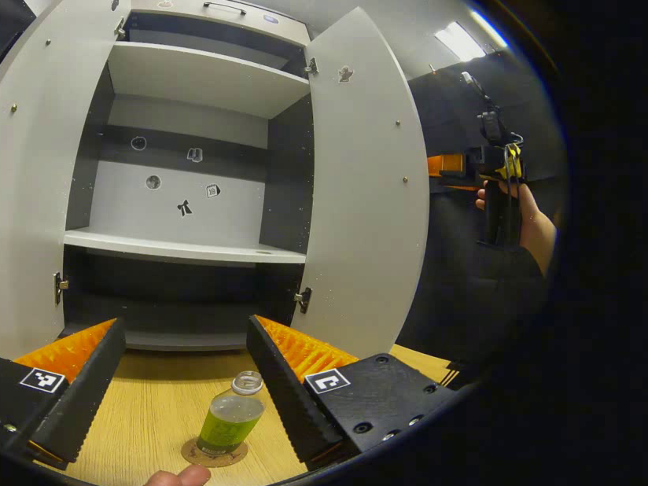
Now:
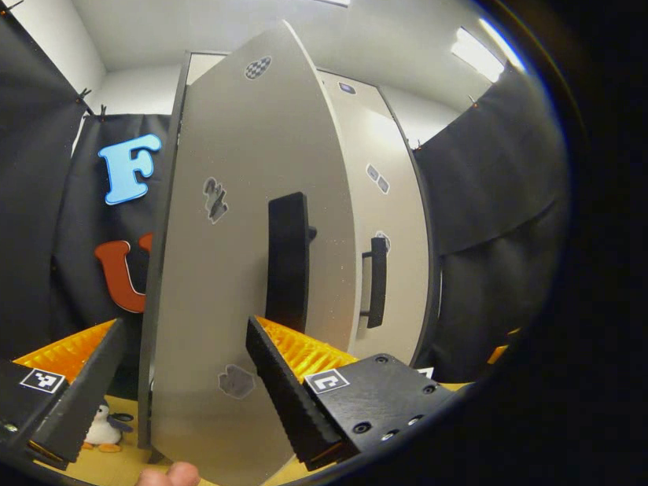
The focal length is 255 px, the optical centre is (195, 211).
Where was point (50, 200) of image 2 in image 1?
hidden
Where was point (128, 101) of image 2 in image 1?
hidden
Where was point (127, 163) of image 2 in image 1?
hidden
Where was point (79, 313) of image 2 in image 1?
hidden
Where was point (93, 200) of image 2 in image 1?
hidden
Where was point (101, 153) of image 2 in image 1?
hidden
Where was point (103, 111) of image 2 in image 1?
hidden
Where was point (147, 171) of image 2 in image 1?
hidden
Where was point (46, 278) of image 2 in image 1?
out of view
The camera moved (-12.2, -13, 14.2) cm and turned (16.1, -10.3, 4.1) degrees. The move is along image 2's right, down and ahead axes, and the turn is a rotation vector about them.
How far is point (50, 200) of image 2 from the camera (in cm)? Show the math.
In image 1: hidden, so can't triangulate
Depth ≈ 86.0 cm
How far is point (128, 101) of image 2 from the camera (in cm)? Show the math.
In image 1: hidden, so can't triangulate
Depth ≈ 165.9 cm
